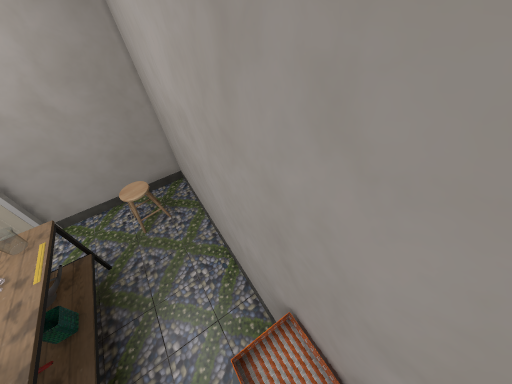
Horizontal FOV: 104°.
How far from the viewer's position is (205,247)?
6.658 feet

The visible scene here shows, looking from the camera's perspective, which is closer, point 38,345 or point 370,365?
point 370,365

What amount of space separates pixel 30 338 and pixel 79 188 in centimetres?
176.0

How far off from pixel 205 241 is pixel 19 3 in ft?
7.383

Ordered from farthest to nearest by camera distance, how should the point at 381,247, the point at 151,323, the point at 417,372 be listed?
the point at 151,323 → the point at 417,372 → the point at 381,247

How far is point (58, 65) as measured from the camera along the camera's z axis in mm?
1645

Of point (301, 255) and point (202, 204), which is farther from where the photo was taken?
point (202, 204)

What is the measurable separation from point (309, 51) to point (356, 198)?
0.188 meters

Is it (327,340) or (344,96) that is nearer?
(344,96)

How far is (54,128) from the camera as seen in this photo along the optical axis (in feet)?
6.054

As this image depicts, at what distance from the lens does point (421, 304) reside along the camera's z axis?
252 millimetres

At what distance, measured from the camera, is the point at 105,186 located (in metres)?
2.372

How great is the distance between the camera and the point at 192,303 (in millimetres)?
1663

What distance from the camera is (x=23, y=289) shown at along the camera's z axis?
1096 millimetres

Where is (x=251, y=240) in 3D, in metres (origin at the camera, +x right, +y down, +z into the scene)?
(-0.021, 0.226, 0.931)

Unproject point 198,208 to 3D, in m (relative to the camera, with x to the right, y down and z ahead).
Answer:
(-0.696, 0.200, 2.420)

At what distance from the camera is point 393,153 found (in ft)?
0.652

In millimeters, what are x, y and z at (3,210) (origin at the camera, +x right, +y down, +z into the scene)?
(-2392, 175, 1892)

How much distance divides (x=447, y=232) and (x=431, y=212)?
0.072 feet

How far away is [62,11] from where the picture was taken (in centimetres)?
150.6

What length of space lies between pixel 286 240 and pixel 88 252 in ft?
6.422

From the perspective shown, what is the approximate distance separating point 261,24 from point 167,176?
2736 millimetres

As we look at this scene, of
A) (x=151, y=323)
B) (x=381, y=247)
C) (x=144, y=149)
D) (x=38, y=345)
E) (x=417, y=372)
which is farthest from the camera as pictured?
(x=144, y=149)
